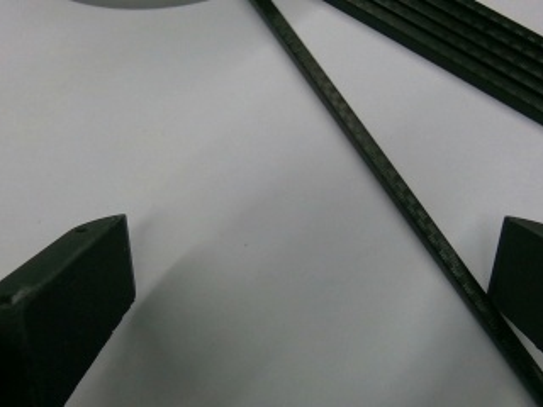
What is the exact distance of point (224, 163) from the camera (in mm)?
116

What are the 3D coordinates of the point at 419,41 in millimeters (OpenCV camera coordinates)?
(52, -57, 127)

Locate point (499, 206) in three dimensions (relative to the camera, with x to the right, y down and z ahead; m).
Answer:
(0.066, 0.001, 0.105)

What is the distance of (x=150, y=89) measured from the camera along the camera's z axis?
0.13 m

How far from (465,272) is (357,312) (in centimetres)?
3.1

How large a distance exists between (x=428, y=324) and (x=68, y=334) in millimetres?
81

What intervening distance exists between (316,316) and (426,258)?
34 mm

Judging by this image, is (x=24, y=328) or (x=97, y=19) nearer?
(x=24, y=328)

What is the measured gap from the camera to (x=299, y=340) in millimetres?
94

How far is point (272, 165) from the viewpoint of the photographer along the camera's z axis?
0.376ft

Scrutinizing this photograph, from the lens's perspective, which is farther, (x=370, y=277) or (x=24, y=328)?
(x=370, y=277)

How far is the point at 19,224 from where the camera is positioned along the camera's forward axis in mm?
113

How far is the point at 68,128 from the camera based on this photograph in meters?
0.13

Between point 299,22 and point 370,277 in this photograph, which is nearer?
point 370,277

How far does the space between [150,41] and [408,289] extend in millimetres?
126

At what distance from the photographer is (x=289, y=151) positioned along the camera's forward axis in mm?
116

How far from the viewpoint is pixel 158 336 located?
0.10m

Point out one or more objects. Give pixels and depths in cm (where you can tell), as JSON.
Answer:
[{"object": "saucer", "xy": [134, 4]}, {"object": "wider dark ribbed strip", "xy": [504, 68], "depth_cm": 12.0}, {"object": "slim black rod", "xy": [392, 182], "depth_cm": 10.9}]
